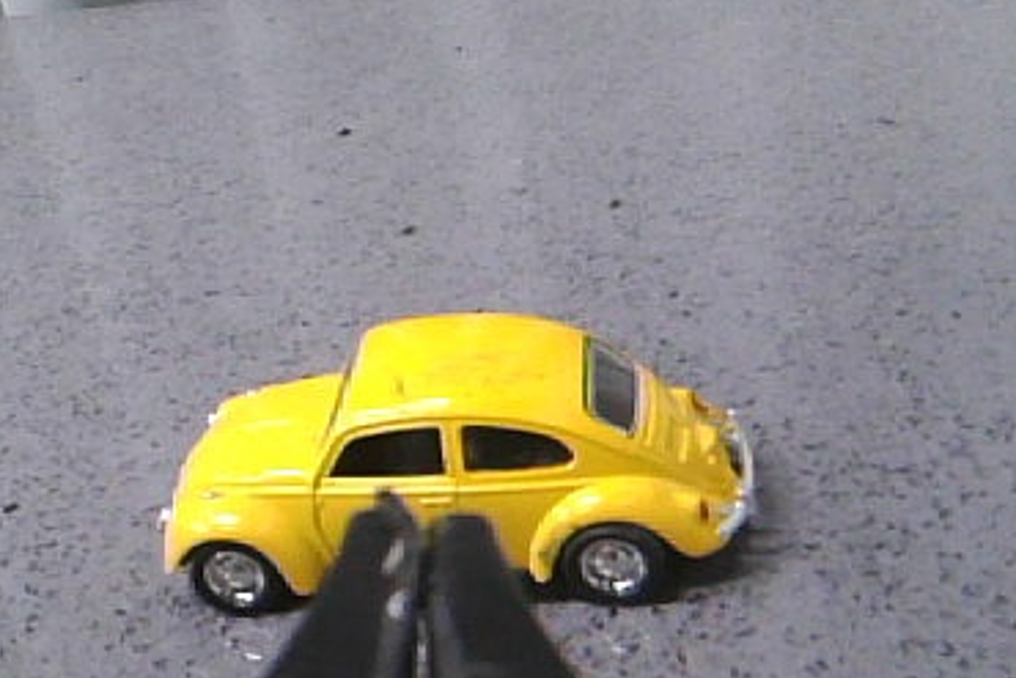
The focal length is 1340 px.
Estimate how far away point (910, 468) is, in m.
0.256
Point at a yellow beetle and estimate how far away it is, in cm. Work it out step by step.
Position in the image: (605, 473)
Edge pixels: (185, 468), (747, 452)
Size in the image = √((747 - 185)² + (468 - 452)²) = 562 px
True size ≈ 10.4 cm
Distance from the camera = focal length · true size / size in the image = 1340 · 10.4 / 562 = 24.8 cm
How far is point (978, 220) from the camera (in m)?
0.339
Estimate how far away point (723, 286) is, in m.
0.329
